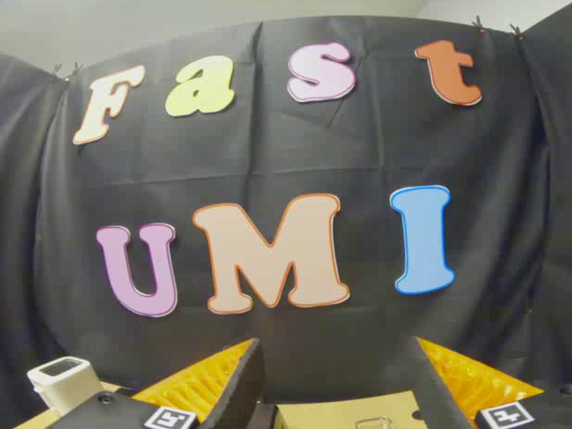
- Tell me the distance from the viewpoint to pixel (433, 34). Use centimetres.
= 75.9
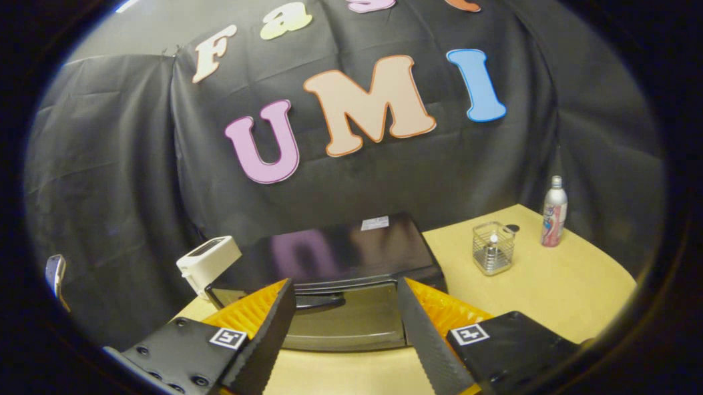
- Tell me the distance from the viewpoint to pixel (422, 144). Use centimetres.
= 64.7
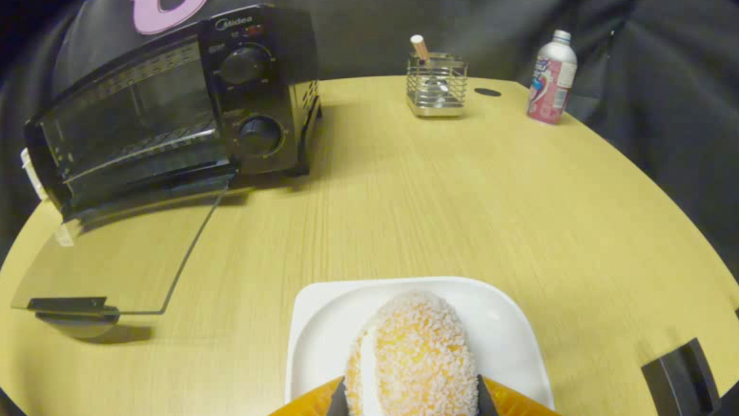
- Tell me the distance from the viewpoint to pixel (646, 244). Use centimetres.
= 23.2
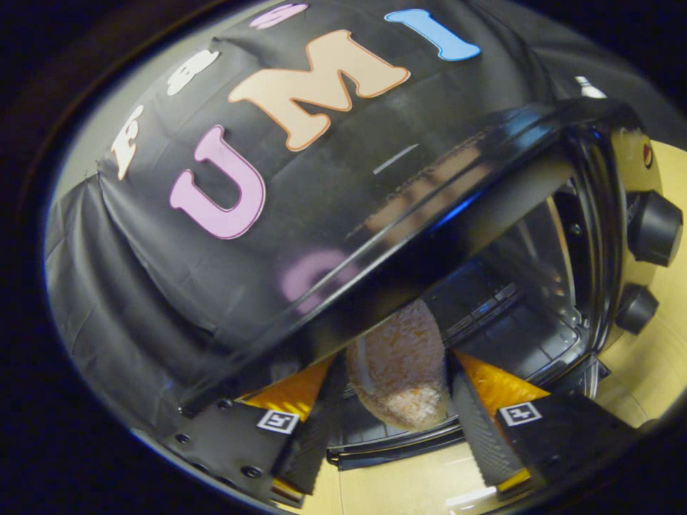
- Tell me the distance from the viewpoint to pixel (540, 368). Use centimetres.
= 10.3
